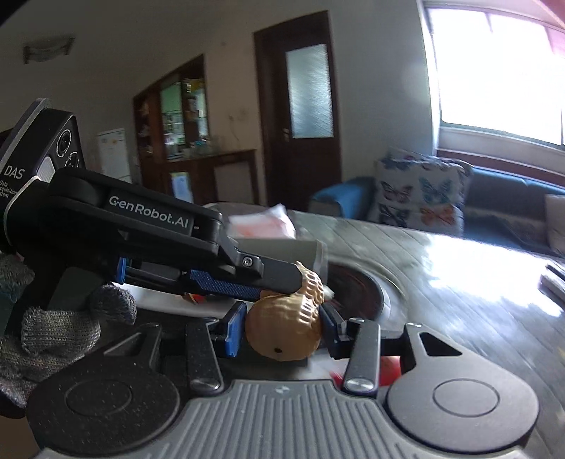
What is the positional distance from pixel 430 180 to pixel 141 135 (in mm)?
4655

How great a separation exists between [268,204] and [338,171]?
0.91 m

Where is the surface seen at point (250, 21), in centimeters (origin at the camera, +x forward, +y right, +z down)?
(206.9, -32.7, -239.3)

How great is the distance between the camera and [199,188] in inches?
120.82

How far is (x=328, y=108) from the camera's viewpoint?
2318 mm

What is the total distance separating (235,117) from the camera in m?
2.64

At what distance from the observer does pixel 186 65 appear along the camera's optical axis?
2796mm

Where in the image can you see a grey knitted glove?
(46, 339)

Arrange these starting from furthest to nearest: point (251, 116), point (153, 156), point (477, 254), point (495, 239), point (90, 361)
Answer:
point (153, 156) > point (251, 116) > point (495, 239) > point (477, 254) > point (90, 361)

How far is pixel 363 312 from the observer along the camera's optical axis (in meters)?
0.33

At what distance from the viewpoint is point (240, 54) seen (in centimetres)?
229.8

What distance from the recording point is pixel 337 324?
0.11m

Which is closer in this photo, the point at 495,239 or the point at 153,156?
the point at 495,239

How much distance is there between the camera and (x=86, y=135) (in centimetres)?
334.6

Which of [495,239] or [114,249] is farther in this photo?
[495,239]

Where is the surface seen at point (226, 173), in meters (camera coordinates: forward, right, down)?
(2.990, -0.644, -0.826)

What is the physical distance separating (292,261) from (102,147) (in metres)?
4.45

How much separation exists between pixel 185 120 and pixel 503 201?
380.4 cm
